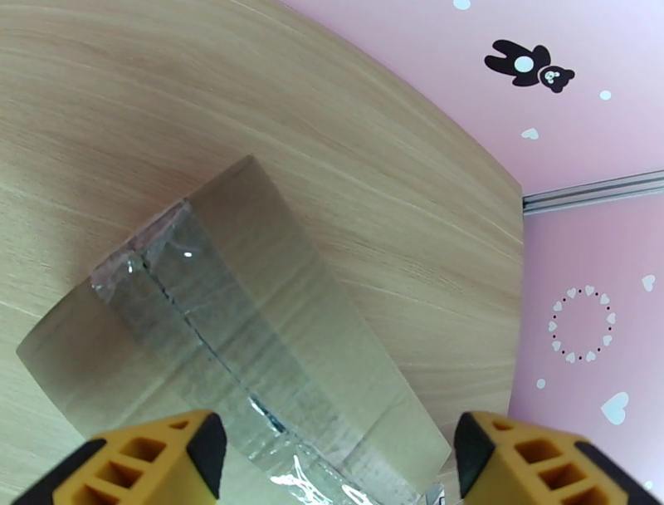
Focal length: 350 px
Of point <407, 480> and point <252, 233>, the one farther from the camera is point <407, 480>.
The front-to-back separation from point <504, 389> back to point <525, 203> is 16.5 centimetres.
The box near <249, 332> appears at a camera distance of 13.9 centimetres.
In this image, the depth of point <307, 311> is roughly 15.7 centimetres.
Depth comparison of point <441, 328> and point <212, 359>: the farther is point <441, 328>.
